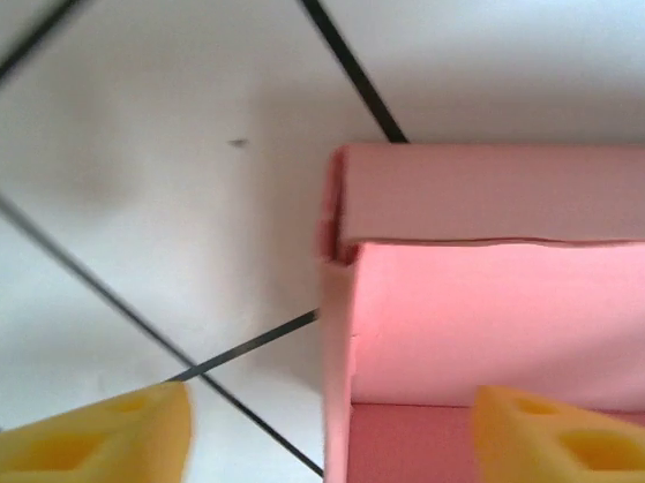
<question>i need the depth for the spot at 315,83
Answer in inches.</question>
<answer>~4 inches</answer>
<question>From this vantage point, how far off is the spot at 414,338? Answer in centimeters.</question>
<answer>~15 centimeters</answer>
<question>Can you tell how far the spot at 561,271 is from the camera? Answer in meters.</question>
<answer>~0.13 meters</answer>
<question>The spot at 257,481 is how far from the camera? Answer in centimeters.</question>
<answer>~20 centimeters</answer>
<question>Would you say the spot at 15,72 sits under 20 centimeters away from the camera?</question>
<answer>yes</answer>
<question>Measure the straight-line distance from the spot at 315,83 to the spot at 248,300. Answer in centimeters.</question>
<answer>~7 centimeters</answer>
